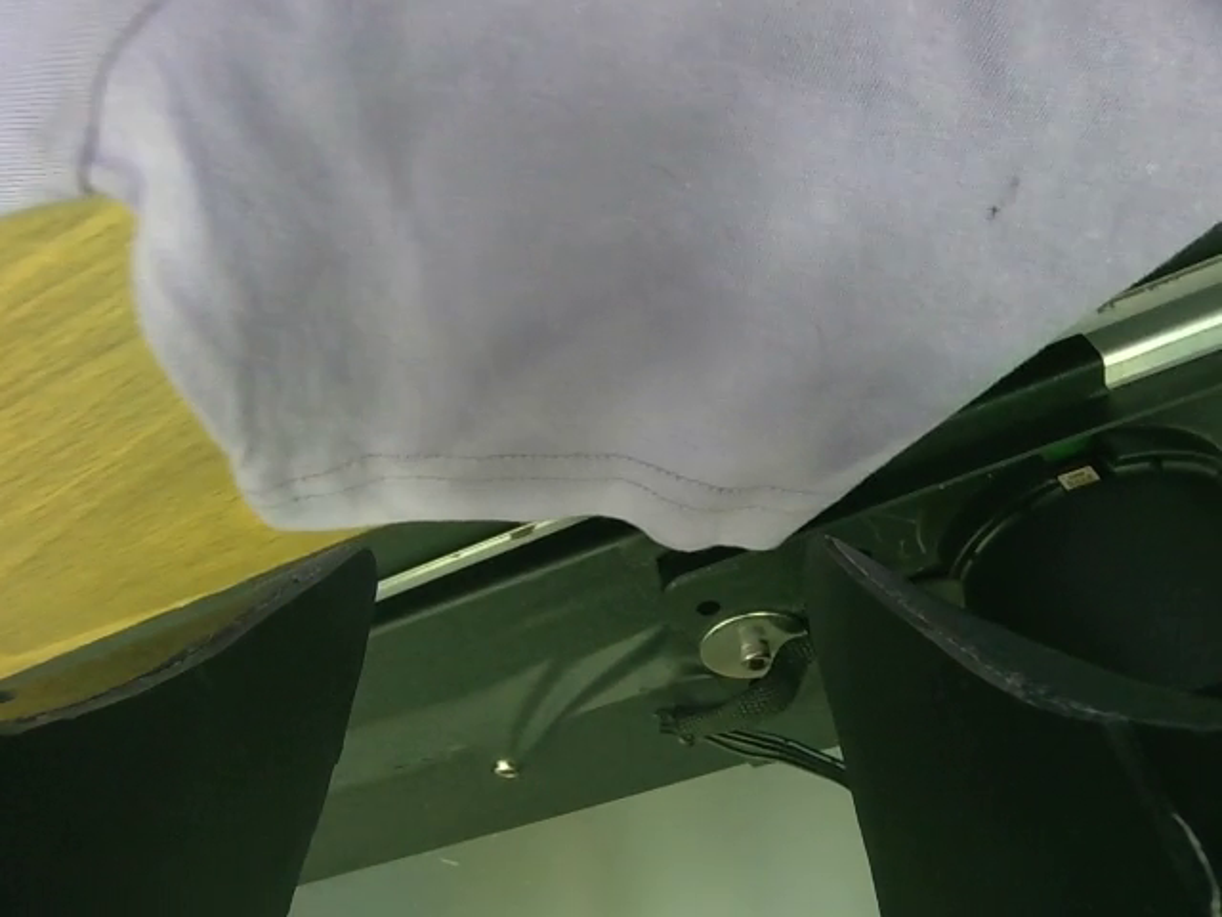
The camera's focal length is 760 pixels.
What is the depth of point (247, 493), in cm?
16.9
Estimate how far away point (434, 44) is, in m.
0.115
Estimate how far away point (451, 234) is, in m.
0.134
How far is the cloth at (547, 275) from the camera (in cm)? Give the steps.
True size ≈ 19.1 cm
Endpoints: (134, 275), (1148, 275)
Size in pixels = 1148 - 134 = 1014 px
Distance from the camera = focal length × true size / size in pixels = 760 × 19.1 / 1014 = 14.3 cm
